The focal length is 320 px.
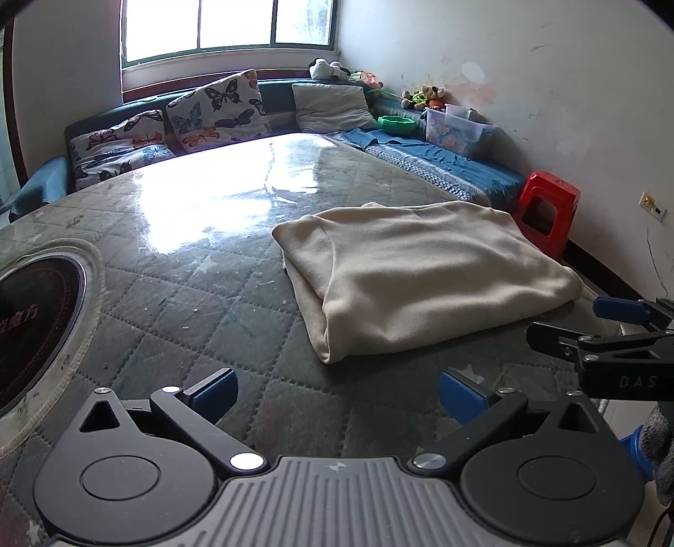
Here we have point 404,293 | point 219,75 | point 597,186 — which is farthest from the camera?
point 219,75

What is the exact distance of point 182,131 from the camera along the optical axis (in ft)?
4.89

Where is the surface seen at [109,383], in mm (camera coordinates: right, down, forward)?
(-148, 56, 155)

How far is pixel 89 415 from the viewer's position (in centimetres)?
6.7

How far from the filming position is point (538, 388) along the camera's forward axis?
0.18 meters

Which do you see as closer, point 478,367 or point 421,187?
point 478,367

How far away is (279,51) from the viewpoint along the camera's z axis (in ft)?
6.97

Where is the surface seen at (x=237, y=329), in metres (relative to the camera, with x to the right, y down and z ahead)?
(-0.069, 0.022, 0.203)

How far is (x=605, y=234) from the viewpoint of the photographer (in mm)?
1289

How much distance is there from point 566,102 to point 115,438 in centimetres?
206.5

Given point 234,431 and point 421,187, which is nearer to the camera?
point 234,431

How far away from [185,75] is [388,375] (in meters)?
2.76

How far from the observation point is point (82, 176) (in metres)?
1.11

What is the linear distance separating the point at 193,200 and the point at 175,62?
2.45 metres

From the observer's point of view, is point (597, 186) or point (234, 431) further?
point (597, 186)

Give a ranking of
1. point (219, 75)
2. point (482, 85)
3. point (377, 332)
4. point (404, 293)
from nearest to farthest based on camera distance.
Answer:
1. point (377, 332)
2. point (404, 293)
3. point (482, 85)
4. point (219, 75)

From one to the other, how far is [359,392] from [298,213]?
232 mm

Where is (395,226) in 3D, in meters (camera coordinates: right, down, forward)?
(0.049, -0.061, 0.268)

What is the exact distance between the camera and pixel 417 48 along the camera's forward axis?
1773mm

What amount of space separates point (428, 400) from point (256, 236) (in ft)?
0.70

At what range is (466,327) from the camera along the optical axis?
20.4 cm

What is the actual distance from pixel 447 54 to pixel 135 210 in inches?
89.65

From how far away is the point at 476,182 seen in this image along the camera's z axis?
4.492 ft
